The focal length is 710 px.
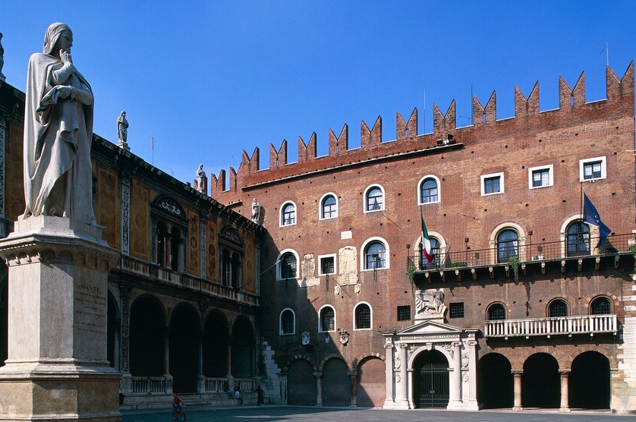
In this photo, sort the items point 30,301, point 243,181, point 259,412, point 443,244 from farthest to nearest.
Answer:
point 243,181, point 443,244, point 259,412, point 30,301

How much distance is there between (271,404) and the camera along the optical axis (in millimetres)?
34586

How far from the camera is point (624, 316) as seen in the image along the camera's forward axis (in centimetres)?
2829

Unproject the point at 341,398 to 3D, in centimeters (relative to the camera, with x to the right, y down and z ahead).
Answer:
(110, 887, 3392)

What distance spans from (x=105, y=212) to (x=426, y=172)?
15.1 m

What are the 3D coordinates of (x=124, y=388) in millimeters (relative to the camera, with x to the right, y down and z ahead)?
(-6735, 6154, 24772)

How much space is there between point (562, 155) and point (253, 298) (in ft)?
53.5

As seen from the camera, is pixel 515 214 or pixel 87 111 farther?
pixel 515 214

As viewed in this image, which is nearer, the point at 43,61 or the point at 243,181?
the point at 43,61

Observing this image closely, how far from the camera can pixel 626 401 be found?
2774 centimetres

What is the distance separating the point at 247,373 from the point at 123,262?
490 inches

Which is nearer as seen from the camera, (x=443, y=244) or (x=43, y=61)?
(x=43, y=61)

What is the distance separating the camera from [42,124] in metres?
7.61

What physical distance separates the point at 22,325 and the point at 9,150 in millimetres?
15425

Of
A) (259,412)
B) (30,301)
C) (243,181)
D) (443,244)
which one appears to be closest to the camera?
(30,301)

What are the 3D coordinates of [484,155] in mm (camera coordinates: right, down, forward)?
(7492, -2475, 32057)

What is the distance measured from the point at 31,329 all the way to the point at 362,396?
27822 mm

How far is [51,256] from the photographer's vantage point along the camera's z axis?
7124 millimetres

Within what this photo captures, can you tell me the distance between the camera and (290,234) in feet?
119

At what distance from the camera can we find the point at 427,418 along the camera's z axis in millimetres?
23782

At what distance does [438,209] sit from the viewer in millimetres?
32795

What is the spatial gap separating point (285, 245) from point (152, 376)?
10994mm

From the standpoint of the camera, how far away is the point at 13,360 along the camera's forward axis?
708 cm
